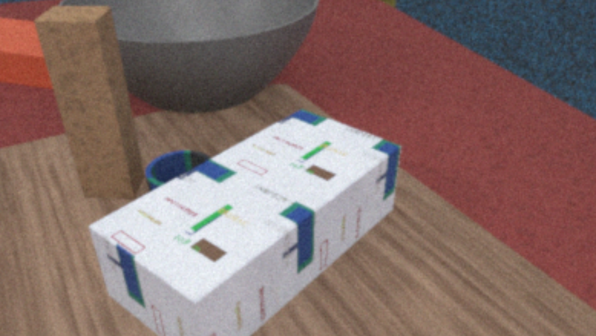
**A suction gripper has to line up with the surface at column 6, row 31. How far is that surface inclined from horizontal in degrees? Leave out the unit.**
0

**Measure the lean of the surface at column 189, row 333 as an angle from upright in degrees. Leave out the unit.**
0

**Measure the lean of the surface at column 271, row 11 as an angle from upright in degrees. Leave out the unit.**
30

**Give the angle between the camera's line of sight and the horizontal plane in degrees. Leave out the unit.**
33

